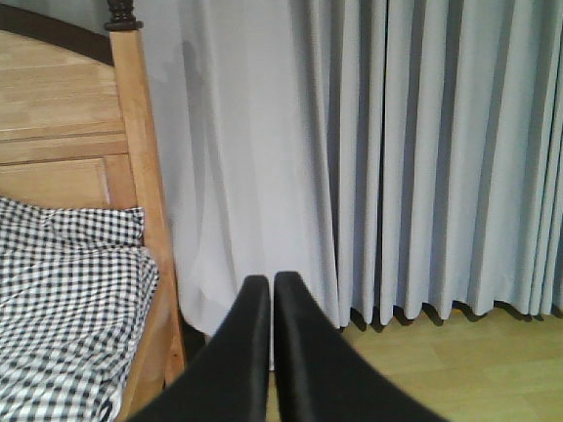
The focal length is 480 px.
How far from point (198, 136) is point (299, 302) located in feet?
4.153

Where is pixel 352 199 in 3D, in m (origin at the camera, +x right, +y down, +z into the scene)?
(0.219, -0.035, 1.502)

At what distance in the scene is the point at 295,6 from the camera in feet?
4.196

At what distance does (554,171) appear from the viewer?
4.999ft

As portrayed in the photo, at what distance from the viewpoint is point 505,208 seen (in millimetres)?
1585

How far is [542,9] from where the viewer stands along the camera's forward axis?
54.88 inches

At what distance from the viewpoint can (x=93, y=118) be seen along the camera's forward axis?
1164 mm

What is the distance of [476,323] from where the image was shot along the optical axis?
5.628 feet

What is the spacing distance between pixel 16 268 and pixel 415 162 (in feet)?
3.643

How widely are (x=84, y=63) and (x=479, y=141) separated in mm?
1154

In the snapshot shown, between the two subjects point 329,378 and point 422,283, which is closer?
point 329,378

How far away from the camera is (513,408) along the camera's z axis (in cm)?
136.7

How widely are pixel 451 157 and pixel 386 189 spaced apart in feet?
0.720

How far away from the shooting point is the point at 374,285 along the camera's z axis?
165.9cm

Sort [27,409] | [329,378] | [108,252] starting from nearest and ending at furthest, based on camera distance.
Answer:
[329,378] < [27,409] < [108,252]

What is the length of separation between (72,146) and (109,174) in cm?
11.0

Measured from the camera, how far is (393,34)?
1.328m

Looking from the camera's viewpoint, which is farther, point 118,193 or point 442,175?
point 442,175

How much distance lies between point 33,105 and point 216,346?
1233 mm

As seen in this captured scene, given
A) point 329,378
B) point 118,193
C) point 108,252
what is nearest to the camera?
point 329,378

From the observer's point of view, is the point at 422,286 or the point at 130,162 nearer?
the point at 130,162

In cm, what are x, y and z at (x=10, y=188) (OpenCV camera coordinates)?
(-67.4, -5.7, 120.0)

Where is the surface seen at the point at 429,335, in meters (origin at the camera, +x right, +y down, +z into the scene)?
(0.492, 0.413, 1.663)
